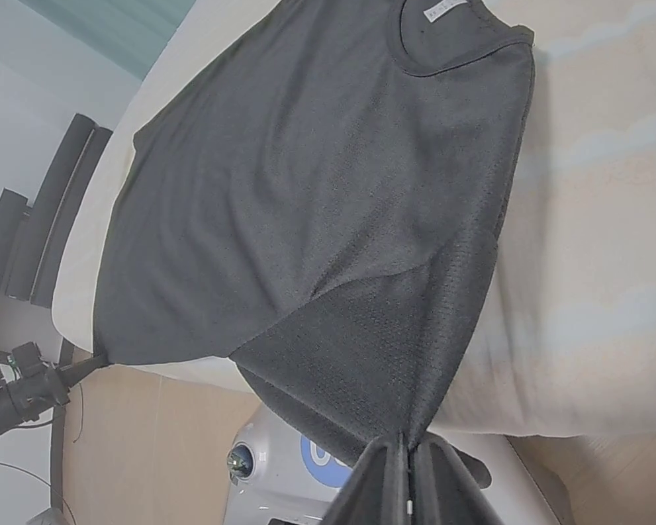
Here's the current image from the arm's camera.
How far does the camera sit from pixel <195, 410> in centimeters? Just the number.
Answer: 100.9
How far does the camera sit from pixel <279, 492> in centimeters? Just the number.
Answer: 37.8
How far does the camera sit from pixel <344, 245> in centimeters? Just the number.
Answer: 19.0
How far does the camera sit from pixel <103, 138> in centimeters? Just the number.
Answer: 209.3
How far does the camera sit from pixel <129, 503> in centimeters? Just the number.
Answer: 116.2
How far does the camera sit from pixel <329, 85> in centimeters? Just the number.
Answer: 25.7
